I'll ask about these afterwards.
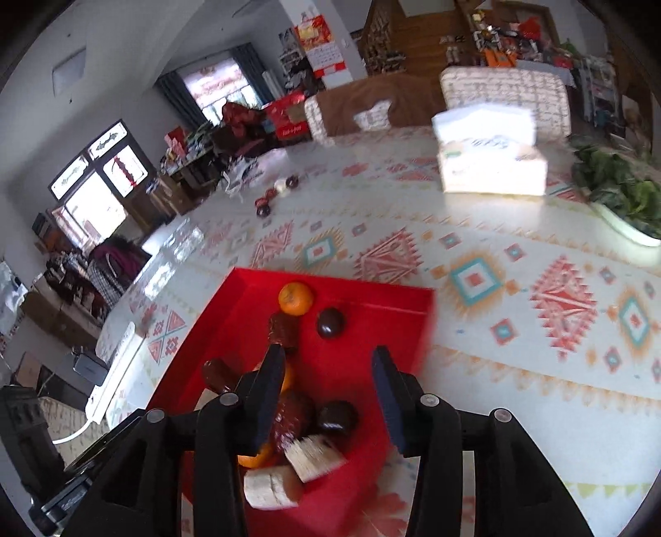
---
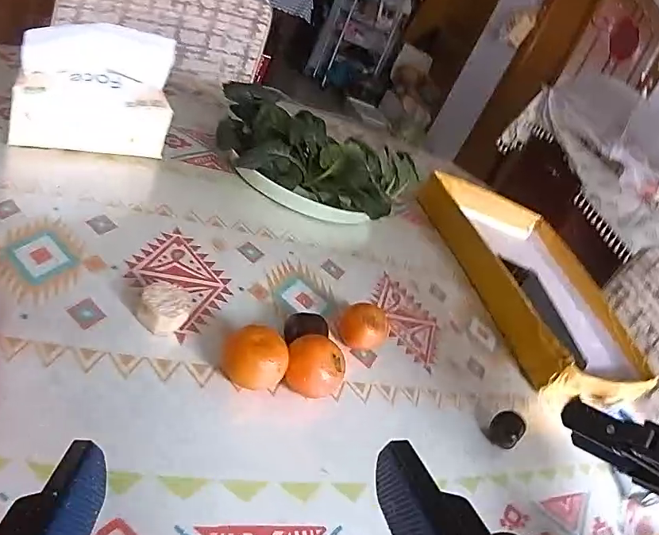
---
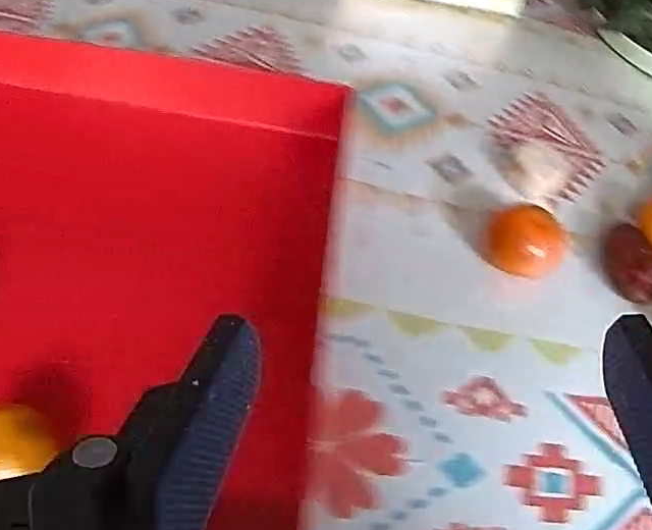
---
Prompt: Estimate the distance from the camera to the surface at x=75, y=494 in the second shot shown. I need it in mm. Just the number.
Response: 81

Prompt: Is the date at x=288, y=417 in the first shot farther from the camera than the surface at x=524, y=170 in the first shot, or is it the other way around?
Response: surface at x=524, y=170 in the first shot

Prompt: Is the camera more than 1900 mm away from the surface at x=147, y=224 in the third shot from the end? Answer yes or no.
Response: yes

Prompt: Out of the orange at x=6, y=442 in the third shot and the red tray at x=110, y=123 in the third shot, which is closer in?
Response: orange

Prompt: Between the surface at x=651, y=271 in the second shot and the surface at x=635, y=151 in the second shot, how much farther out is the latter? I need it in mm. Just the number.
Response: 603

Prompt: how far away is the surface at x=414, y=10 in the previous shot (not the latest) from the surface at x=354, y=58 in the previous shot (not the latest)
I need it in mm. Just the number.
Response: 671

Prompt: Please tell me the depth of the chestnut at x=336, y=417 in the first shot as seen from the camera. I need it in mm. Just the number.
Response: 150

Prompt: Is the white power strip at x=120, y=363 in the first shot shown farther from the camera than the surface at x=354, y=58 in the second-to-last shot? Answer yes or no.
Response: no

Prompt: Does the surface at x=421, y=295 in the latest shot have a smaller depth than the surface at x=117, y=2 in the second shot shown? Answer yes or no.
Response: yes

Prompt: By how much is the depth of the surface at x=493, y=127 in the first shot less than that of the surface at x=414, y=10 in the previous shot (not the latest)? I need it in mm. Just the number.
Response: 3394

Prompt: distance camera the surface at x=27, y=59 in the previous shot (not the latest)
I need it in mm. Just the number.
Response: 320

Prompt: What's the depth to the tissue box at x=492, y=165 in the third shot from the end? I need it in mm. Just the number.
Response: 221

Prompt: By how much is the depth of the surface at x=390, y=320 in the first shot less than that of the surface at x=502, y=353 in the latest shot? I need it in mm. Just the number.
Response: 45

